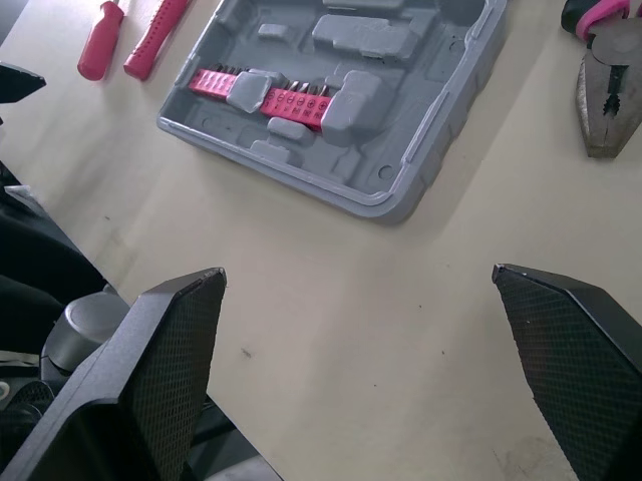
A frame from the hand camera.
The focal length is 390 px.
Find the distance between the point at (560, 50) and the camera. Measure in metres. Return JSON.
=> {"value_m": 0.169}
How far is the point at (590, 322) located from the point at (511, 161)? Measure in metres. Return JSON.
=> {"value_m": 0.111}
i need the depth for the point at (126, 233)
Measure in metres. Return JSON.
=> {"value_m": 0.285}
How far is the point at (126, 233) from the point at (163, 73)? Measure in metres. Return JSON.
=> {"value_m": 0.147}
Is the point at (163, 73) set back farther from the camera than the point at (550, 136)? Return JSON.
=> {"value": true}
Say which is more distant from the camera: the point at (511, 161) or the point at (426, 86). Return JSON.
=> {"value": "point at (426, 86)"}
